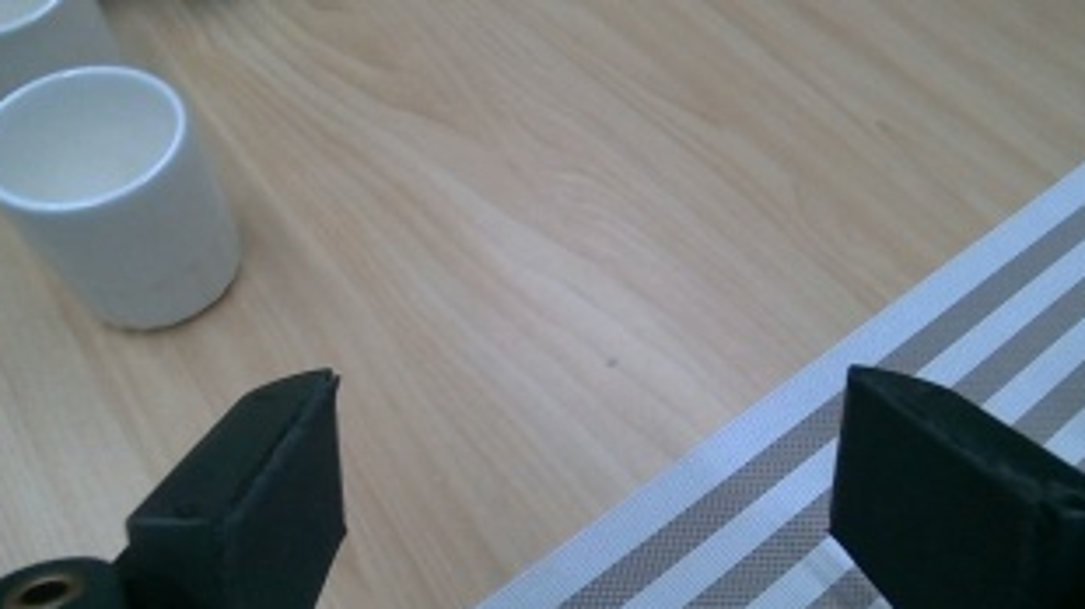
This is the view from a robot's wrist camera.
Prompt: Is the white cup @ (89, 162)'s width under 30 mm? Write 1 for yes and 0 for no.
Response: 0

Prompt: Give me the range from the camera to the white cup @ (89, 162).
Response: 25.7 cm.

